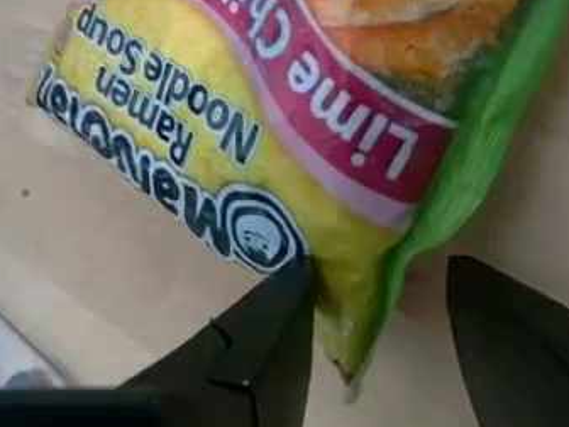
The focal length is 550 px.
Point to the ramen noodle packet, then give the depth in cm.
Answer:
(292,63), 9.5 cm

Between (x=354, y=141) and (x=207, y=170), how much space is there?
3.1 centimetres

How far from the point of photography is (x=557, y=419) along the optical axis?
6.4cm

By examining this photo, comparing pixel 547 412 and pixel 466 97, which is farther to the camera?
pixel 466 97

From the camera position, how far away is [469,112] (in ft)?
0.293

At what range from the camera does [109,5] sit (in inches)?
4.71

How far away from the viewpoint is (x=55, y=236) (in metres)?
0.207

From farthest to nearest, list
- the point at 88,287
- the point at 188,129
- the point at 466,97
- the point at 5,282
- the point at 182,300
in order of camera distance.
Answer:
1. the point at 5,282
2. the point at 88,287
3. the point at 182,300
4. the point at 188,129
5. the point at 466,97

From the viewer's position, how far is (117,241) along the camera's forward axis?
18.5 centimetres

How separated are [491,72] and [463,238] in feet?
0.126

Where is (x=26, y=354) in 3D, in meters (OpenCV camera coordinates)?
(-0.098, 0.054, 0.219)

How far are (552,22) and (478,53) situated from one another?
0.046ft

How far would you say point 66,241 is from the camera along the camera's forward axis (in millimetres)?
202

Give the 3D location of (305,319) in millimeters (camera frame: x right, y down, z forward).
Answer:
(4, 17, 88)

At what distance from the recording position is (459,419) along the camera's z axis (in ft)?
0.375

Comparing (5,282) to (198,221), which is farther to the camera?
(5,282)

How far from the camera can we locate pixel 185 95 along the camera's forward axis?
0.109 meters
